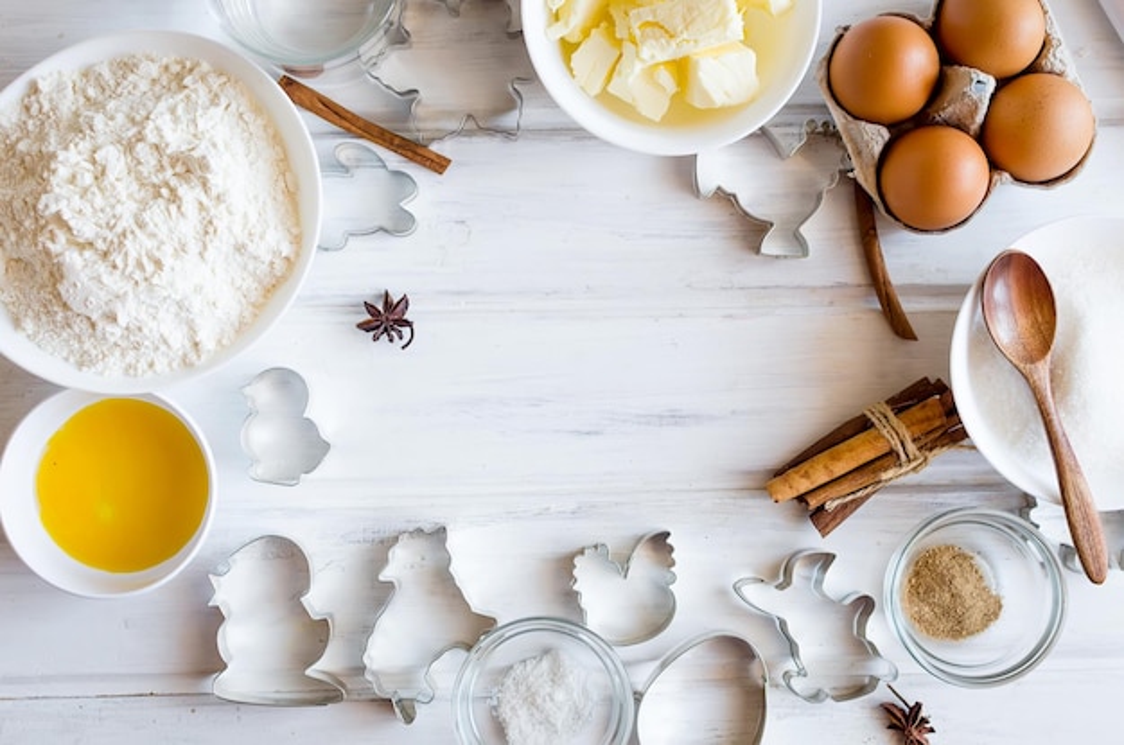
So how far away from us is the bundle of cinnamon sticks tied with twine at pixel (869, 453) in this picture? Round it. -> Estimated at 27 inches.
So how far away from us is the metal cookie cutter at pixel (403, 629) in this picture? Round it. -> Estimated at 27 inches.
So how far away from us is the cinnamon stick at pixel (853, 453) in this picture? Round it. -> Estimated at 27 inches.
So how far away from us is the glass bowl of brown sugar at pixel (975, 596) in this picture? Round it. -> Estimated at 27 inches.
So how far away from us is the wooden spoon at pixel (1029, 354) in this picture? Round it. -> Estimated at 26 inches.
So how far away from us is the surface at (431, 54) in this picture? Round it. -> Estimated at 27 inches.
